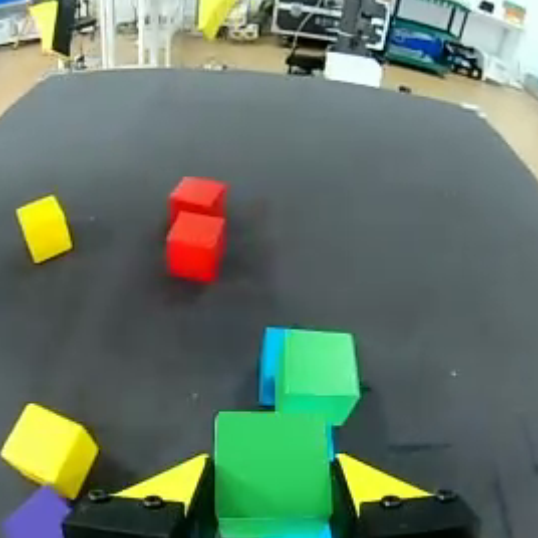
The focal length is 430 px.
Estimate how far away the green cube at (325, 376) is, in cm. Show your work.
Real span ≈ 3.1 cm
Edges: (280, 370), (357, 381)
Span in pixels = √((357 - 280)² + (381 - 370)²) = 78 px
Depth = focal length × real span / span in pixels = 430 × 3.1 / 78 = 17.1 cm
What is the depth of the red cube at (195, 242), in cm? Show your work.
Real span ≈ 4.2 cm
Edges: (195, 213), (195, 280)
Span in pixels = 280 - 213 = 67 px
Depth = focal length × real span / span in pixels = 430 × 4.2 / 67 = 27.0 cm
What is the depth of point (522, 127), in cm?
289.8
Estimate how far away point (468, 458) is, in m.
0.208
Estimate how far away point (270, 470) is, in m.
0.101
